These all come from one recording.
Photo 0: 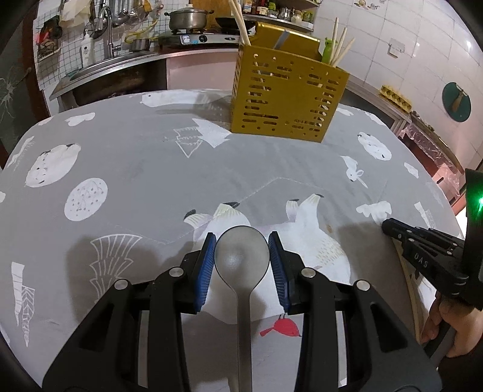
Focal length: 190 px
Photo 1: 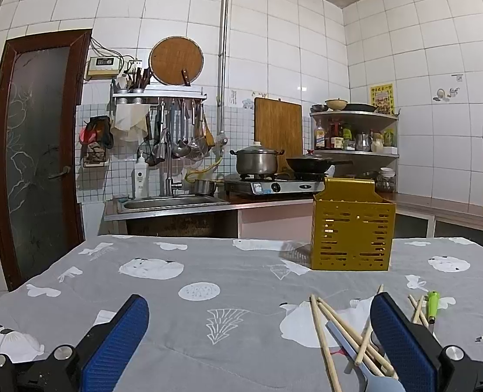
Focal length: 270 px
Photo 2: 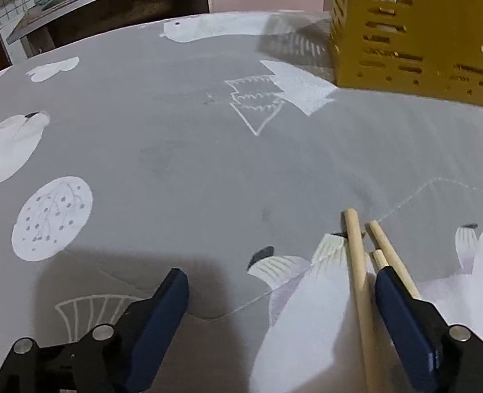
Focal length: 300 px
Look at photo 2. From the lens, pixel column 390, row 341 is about 3.9 in away.
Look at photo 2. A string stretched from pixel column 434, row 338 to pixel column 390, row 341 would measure 1.7 in.
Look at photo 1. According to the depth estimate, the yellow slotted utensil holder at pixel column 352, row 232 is 17.7 in from the camera.
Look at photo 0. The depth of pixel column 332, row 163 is 9.8 in.
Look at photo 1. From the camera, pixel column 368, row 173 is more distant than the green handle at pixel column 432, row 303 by 74.6 in.
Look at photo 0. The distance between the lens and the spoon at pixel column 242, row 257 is 4.5 in.
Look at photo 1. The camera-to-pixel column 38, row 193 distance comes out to 52.1 in.
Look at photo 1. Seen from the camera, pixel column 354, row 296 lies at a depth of 13.8 in.
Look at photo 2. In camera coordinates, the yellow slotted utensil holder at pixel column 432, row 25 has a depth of 5.9 in.
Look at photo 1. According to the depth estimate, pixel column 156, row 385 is 7.3 in from the camera.
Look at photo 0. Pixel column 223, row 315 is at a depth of 4.5 in.
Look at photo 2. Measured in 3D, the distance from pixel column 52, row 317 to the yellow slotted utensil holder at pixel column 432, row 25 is 11.0 in.
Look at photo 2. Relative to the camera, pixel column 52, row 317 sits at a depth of 4.6 in.
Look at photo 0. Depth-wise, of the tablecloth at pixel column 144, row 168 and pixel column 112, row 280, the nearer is pixel column 112, row 280.
